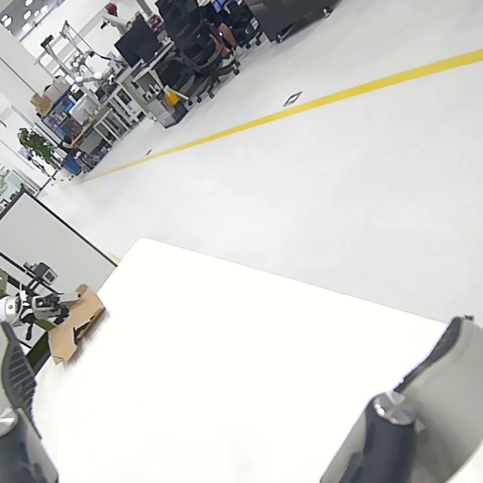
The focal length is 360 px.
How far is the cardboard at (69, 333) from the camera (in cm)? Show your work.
Actual size ≈ 17.1 cm
Edge pixels: (53, 359), (95, 292)
Size in pixels = √((95 - 53)² + (359 - 292)²) = 79 px
Distance from the camera = focal length × actual size / size in pixels = 360 × 17.1 / 79 = 77.9 cm
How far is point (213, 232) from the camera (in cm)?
203.3
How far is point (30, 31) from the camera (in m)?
5.204
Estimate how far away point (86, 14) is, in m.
5.361
